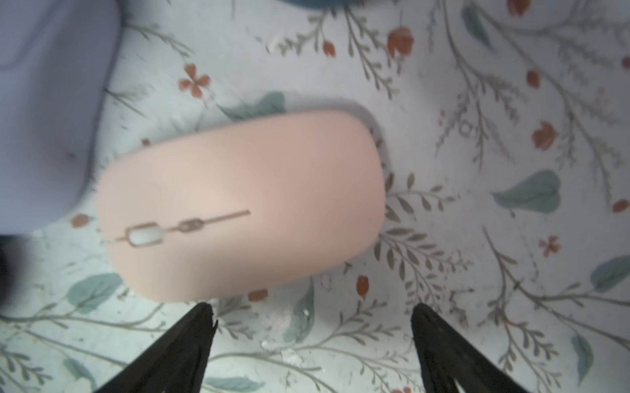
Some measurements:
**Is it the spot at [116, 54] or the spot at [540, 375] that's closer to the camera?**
The spot at [116, 54].

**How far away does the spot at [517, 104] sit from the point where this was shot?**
100 millimetres.

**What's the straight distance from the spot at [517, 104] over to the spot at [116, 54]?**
173 millimetres.

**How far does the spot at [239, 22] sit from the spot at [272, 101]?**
32 millimetres.

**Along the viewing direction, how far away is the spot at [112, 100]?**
91 millimetres.

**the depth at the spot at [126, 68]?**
90 millimetres.

